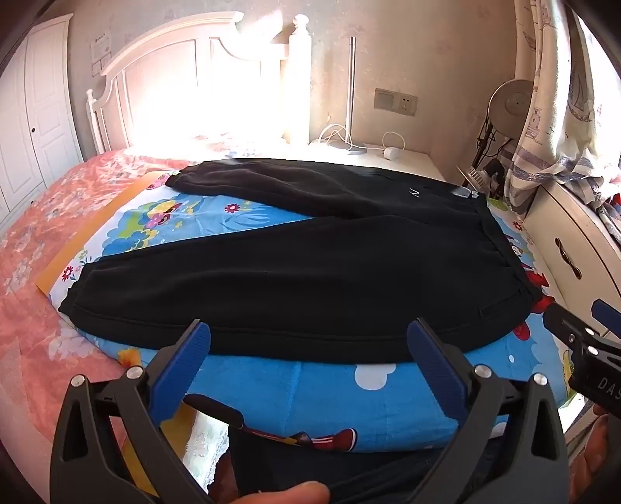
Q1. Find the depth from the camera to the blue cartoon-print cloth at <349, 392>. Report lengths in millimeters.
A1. About 226 millimeters.

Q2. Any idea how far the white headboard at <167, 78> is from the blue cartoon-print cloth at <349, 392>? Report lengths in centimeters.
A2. About 138.8 centimeters.

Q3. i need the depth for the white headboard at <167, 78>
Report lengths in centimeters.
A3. About 78.2 centimeters.

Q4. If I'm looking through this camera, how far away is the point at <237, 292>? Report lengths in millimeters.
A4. About 306 millimeters.

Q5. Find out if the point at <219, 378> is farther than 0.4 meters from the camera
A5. No.

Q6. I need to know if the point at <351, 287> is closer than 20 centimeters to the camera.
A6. No.

